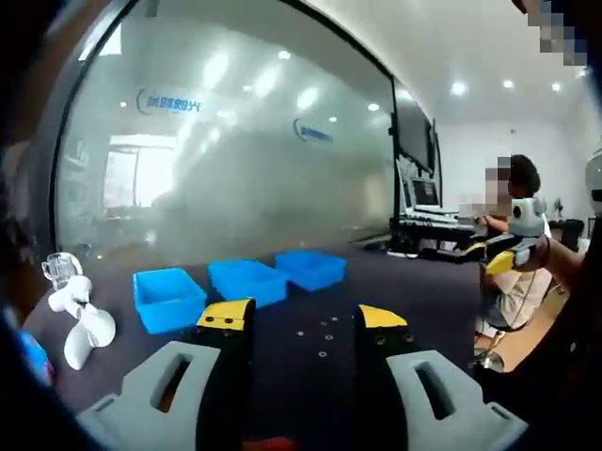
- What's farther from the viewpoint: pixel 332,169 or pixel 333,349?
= pixel 332,169
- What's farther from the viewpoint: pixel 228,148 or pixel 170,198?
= pixel 228,148
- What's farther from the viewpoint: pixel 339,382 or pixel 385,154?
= pixel 385,154
